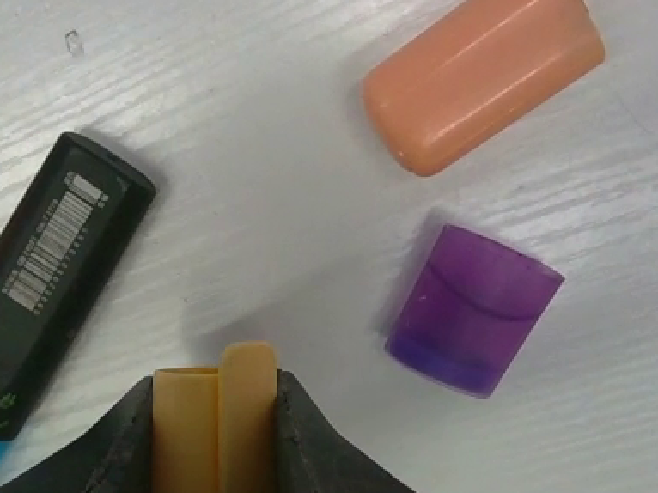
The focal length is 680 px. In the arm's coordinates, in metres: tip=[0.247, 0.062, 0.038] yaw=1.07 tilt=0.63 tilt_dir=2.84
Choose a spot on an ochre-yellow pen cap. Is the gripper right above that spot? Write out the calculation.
Ochre-yellow pen cap: at (213, 480)
Spot straight below the gripper: (218, 390)
Error right in the image ~ 0.003 m
Error up in the image ~ -0.006 m
Image right, in the arm's axes = (cos(yaw), sin(yaw)) = (cos(1.07), sin(1.07)) = (0.480, 0.877)
Image up, in the arm's axes = (-sin(yaw), cos(yaw)) = (-0.877, 0.480)
Move = error right * image right + error up * image up = 0.003 * (0.480, 0.877) + (-0.006) * (-0.877, 0.480) = (0.007, 0.000) m
Goal = tip + move = (0.247, 0.062) + (0.007, 0.000) = (0.254, 0.062) m
Distance to move = sqrt(0.007**2 + 0.000**2) = 0.007 m
Lined up (within 0.02 m)? 0.007 < 0.02, so yes
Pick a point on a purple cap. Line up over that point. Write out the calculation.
Purple cap: at (475, 308)
Spot straight below the gripper: (218, 390)
Error right in the image ~ 0.053 m
Error up in the image ~ 0.019 m
Image right, in the arm's axes = (cos(yaw), sin(yaw)) = (cos(1.07), sin(1.07)) = (0.480, 0.877)
Image up, in the arm's axes = (-sin(yaw), cos(yaw)) = (-0.877, 0.480)
Move = error right * image right + error up * image up = 0.053 * (0.480, 0.877) + 0.019 * (-0.877, 0.480) = (0.009, 0.056) m
Goal = tip + move = (0.247, 0.062) + (0.009, 0.056) = (0.256, 0.118) m
Distance to move = sqrt(0.009**2 + 0.056**2) = 0.057 m
Lined up to begin with (within 0.02 m)? 0.057 >= 0.02, so no
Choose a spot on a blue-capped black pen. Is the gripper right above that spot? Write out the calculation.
Blue-capped black pen: at (16, 325)
Spot straight below the gripper: (218, 390)
Error right in the image ~ -0.047 m
Error up in the image ~ 0.013 m
Image right, in the arm's axes = (cos(yaw), sin(yaw)) = (cos(1.07), sin(1.07)) = (0.480, 0.877)
Image up, in the arm's axes = (-sin(yaw), cos(yaw)) = (-0.877, 0.480)
Move = error right * image right + error up * image up = -0.047 * (0.480, 0.877) + 0.013 * (-0.877, 0.480) = (-0.034, -0.035) m
Goal = tip + move = (0.247, 0.062) + (-0.034, -0.035) = (0.213, 0.027) m
Distance to move = sqrt((-0.034)**2 + (-0.035)**2) = 0.049 m
Lined up (within 0.02 m)? 0.049 >= 0.02, so no
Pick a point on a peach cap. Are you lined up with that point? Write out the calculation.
Peach cap: at (483, 59)
Spot straight below the gripper: (218, 390)
Error right in the image ~ 0.051 m
Error up in the image ~ 0.068 m
Image right, in the arm's axes = (cos(yaw), sin(yaw)) = (cos(1.07), sin(1.07)) = (0.480, 0.877)
Image up, in the arm's axes = (-sin(yaw), cos(yaw)) = (-0.877, 0.480)
Move = error right * image right + error up * image up = 0.051 * (0.480, 0.877) + 0.068 * (-0.877, 0.480) = (-0.035, 0.077) m
Goal = tip + move = (0.247, 0.062) + (-0.035, 0.077) = (0.212, 0.139) m
Distance to move = sqrt((-0.035)**2 + 0.077**2) = 0.085 m
Lined up (within 0.02 m)? 0.085 >= 0.02, so no
